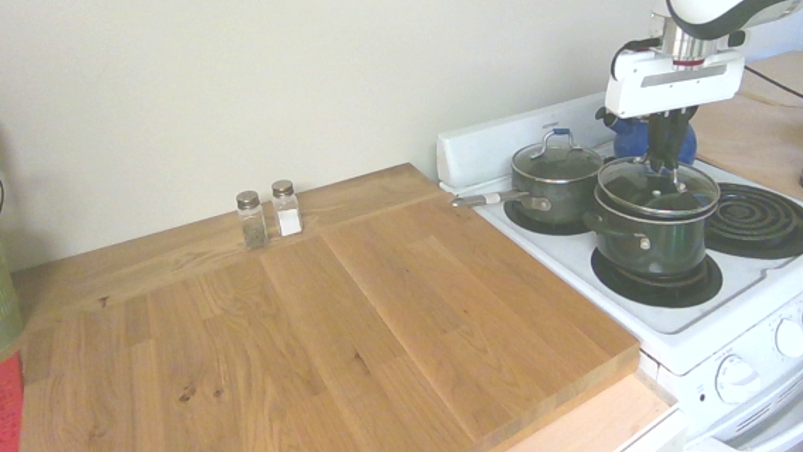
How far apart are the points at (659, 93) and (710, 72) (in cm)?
8.2
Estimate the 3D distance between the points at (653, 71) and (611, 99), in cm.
6.1
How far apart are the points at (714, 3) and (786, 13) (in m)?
0.12
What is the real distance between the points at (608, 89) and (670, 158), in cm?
15.2
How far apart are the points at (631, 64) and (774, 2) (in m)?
0.20
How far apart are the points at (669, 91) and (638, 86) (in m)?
0.05
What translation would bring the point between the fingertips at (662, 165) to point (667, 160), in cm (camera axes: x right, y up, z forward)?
0.5, 0.8, -0.9
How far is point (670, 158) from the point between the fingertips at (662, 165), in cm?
1.9
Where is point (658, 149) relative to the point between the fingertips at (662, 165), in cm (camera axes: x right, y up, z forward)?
-1.4, 2.4, -2.2
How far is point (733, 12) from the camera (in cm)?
53.9
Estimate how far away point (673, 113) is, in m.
0.76
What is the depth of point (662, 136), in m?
0.77
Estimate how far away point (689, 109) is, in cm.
76.2
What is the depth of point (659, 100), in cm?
72.9
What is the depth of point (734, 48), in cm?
71.8
